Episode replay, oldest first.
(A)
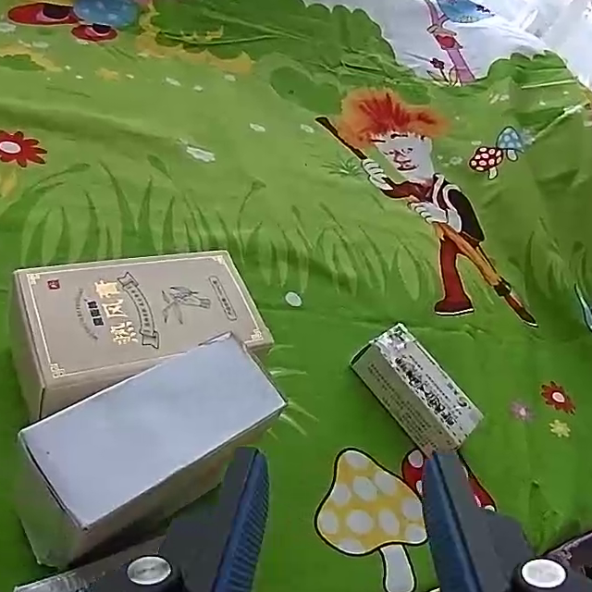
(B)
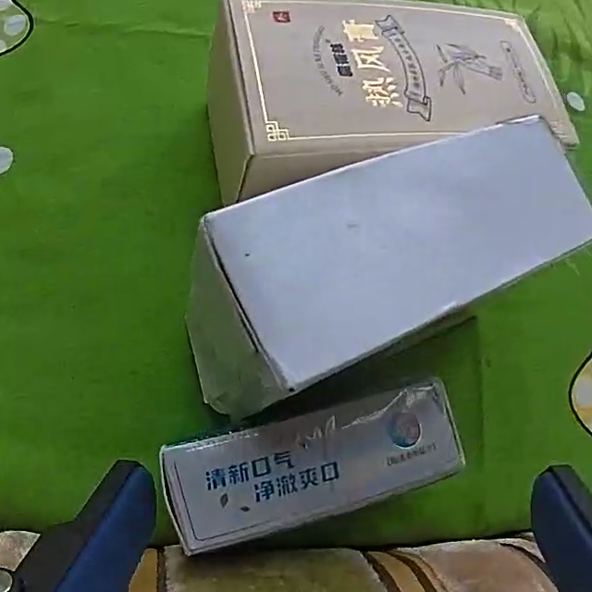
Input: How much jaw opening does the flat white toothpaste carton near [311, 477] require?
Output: 0.9 in.
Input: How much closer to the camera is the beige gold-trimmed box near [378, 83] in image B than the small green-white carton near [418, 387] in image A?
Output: 6.5 in.
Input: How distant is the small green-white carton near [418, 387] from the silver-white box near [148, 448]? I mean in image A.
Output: 6.7 in.
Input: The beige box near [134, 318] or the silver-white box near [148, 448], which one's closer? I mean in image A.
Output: The silver-white box.
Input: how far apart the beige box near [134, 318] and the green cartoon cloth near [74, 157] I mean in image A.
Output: 6.5 in.
